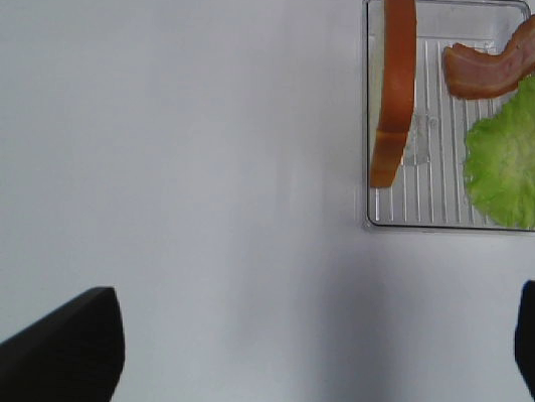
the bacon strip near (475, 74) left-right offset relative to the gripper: right: 139 mm
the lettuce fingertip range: 321 mm
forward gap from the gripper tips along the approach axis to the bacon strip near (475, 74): 335 mm
